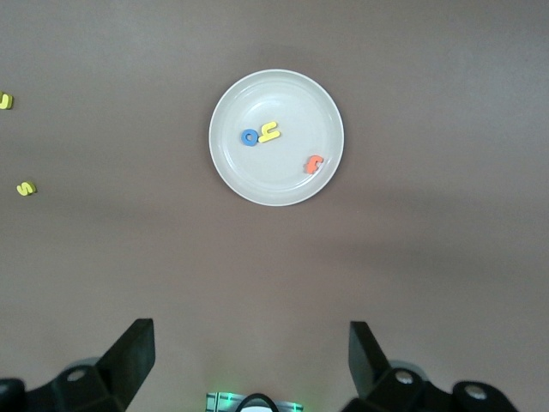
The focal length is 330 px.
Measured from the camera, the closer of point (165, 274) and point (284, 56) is point (284, 56).
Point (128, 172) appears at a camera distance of 536 mm.
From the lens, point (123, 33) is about 474 mm away.
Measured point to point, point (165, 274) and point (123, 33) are 387 mm apart.
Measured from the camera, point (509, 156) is 501 mm away.
